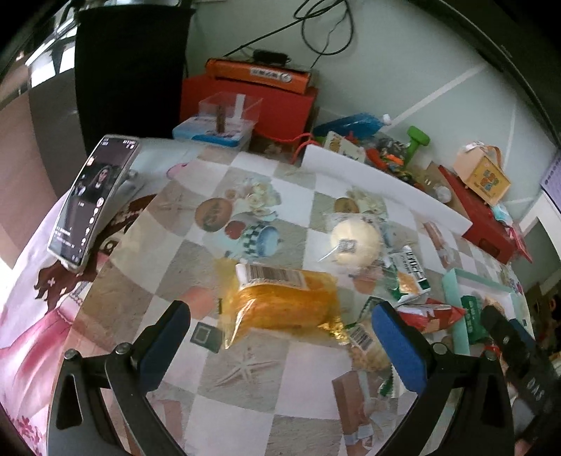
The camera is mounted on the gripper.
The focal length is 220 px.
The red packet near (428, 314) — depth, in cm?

16.4 cm

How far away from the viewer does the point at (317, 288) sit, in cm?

15.8 cm

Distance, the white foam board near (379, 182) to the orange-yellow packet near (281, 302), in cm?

30.2 cm

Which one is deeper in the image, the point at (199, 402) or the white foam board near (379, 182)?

the white foam board near (379, 182)

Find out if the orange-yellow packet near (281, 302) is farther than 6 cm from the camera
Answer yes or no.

yes

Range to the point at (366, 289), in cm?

21.9 cm

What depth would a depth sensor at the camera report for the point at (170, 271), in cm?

17.9 cm

